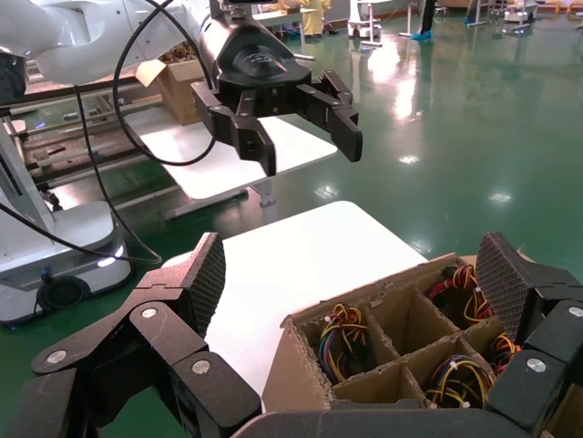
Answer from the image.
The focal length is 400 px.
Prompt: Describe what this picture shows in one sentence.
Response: A robot gripper's view of a workspace with a green floor shows a divided cardboard box of coloured wire bundles, white tables, and another black gripper on a white robot arm.

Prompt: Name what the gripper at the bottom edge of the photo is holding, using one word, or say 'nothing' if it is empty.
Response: Nothing

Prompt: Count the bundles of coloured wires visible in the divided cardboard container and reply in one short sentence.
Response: There are four bundles of coloured wires.

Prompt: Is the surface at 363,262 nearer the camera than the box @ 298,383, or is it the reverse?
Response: the box @ 298,383

